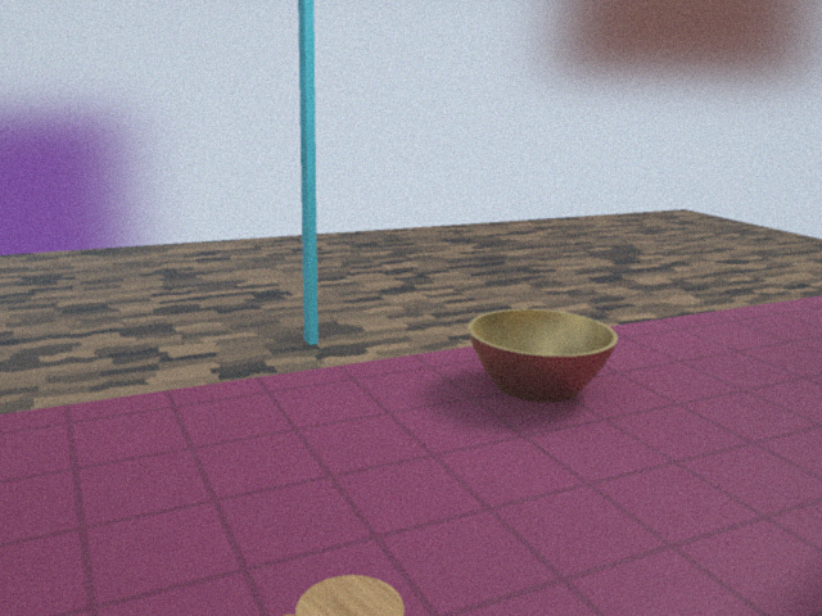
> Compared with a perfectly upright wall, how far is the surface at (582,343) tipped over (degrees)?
28 deg
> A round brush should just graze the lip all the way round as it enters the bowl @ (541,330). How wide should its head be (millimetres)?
75 mm
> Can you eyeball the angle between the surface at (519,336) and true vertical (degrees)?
29 deg
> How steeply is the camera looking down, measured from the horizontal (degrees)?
17 deg
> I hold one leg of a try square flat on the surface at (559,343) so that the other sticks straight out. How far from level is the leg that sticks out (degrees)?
30 deg
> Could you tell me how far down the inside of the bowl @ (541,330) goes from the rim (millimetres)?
28 mm
